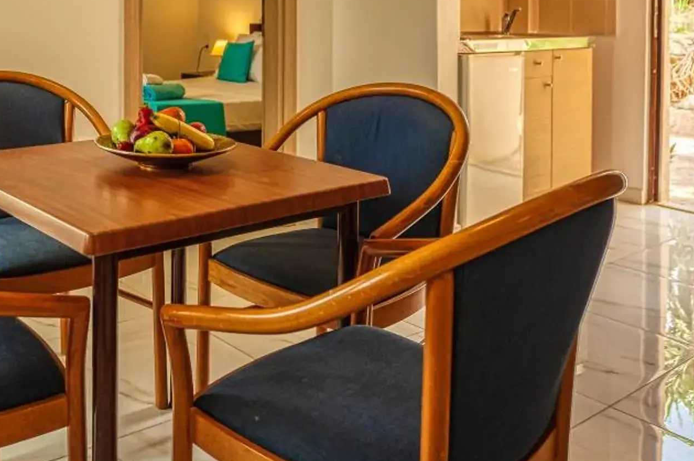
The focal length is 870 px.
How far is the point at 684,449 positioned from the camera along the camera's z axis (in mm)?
2376

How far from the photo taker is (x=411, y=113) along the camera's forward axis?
2.29 meters

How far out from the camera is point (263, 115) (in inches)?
187

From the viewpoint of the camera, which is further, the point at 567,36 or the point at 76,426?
the point at 567,36

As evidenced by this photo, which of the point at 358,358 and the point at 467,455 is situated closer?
the point at 467,455

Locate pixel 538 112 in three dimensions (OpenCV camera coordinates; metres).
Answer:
(0.98, -0.63, 4.75)

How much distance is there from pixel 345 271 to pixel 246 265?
382mm

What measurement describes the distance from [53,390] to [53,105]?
1355mm

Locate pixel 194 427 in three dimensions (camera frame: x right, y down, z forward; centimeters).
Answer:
(-25, 31, 141)

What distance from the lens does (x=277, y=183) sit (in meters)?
1.70

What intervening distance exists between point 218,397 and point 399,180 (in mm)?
1032

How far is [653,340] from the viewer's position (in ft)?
10.3

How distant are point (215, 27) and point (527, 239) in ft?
23.8

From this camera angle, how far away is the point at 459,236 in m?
1.05

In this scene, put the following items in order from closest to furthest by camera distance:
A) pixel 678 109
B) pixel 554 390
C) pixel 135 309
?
pixel 554 390
pixel 135 309
pixel 678 109

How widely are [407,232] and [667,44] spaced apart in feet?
11.6

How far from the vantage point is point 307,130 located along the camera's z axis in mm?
4470

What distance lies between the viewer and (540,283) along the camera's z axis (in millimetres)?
1161

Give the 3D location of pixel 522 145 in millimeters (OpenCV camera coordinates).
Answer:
(872, -451, 4649)

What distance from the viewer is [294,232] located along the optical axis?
2.43 metres

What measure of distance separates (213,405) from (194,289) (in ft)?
6.72

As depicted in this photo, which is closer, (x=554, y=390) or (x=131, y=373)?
(x=554, y=390)

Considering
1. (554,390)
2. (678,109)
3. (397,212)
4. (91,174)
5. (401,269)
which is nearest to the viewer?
(401,269)
